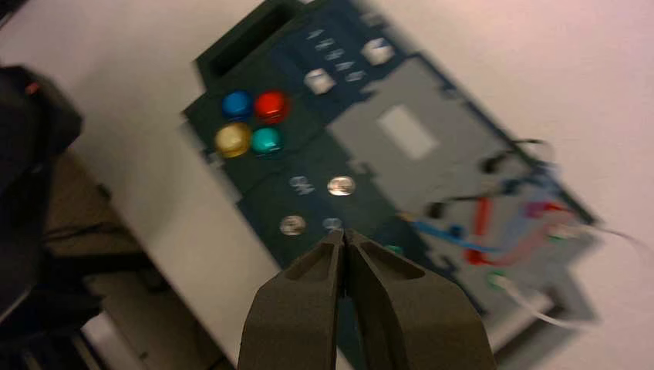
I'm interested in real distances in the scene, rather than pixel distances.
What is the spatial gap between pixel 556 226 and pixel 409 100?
0.153m

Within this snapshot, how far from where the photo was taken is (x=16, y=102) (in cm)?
30.4

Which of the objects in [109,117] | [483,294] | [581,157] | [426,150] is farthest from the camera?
[109,117]

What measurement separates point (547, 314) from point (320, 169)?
258 mm

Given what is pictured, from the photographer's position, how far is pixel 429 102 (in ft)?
0.941

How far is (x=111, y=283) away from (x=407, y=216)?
1.597 feet

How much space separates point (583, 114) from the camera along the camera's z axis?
0.345 metres

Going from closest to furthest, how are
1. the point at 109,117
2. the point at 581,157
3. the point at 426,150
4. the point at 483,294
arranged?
the point at 483,294, the point at 426,150, the point at 581,157, the point at 109,117

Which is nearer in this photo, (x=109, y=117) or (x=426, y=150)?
(x=426, y=150)

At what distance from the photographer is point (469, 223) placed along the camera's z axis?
260 millimetres

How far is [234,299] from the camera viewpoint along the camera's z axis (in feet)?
1.208

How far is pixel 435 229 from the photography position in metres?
0.264

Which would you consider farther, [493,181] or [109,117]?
[109,117]

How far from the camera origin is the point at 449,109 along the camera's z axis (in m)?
0.282

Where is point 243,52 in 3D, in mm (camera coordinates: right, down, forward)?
(-83, -142, 344)

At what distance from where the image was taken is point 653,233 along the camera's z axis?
31.4cm

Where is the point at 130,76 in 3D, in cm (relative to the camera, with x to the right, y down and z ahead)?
(-26.4, -15.3, 45.0)

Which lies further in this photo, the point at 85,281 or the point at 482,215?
the point at 85,281

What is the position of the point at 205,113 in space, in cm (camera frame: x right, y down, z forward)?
(-11.4, -7.2, 32.1)

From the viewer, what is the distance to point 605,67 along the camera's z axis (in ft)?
1.148

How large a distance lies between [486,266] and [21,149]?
1.386 feet

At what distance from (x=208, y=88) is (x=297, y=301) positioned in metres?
0.311

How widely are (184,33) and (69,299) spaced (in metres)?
0.364
